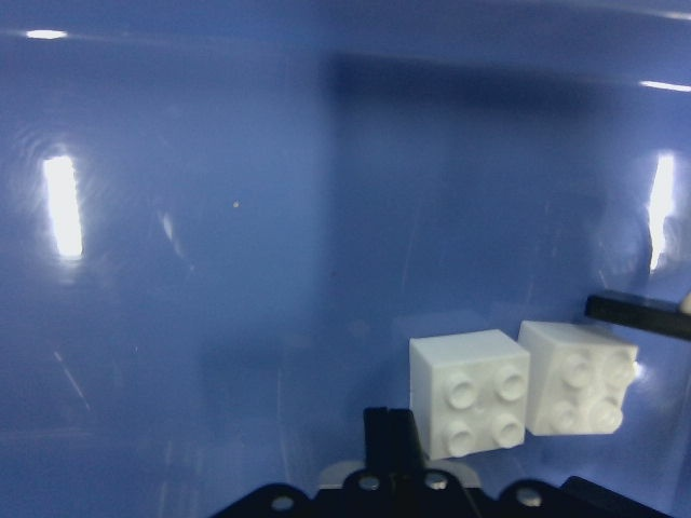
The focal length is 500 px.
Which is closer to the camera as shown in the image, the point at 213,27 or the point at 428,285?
the point at 213,27

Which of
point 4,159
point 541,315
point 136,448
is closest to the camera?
point 4,159

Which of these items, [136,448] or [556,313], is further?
[556,313]

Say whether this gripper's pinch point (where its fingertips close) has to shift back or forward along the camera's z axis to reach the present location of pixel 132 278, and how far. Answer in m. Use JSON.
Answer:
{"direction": "back", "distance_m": 0.021}

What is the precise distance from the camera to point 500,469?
0.189 meters

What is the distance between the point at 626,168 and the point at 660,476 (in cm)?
13.6

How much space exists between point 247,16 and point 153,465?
0.437 feet

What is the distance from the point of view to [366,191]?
149 mm

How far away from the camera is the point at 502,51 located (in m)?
0.145

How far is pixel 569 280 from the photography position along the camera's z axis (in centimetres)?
17.4

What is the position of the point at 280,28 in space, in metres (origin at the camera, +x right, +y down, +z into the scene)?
(-0.018, -0.061, 0.130)

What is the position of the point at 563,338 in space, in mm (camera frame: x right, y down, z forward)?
(69, 25, 161)

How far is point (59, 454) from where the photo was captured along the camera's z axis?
0.147m

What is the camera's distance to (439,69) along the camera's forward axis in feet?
0.470

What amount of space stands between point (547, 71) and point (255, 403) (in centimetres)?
13.6

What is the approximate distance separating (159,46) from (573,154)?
12.7cm

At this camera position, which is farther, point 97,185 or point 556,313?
point 556,313

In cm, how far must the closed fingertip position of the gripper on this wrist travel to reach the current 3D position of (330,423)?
1.9

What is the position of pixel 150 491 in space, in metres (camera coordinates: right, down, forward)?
(-0.062, 0.072, 0.157)

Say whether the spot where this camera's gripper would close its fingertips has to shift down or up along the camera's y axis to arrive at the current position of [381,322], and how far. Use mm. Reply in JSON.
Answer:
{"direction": "up", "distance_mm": 38}

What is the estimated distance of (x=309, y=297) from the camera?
15.3 cm

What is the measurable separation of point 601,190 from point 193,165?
131mm

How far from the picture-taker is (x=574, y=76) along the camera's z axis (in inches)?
6.03

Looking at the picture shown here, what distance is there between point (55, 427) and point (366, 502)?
0.316 ft

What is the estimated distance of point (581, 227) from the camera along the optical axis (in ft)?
0.556

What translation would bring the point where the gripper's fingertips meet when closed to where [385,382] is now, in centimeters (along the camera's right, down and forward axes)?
(0.0, -1.7, 0.7)

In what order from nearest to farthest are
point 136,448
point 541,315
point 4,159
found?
1. point 4,159
2. point 136,448
3. point 541,315
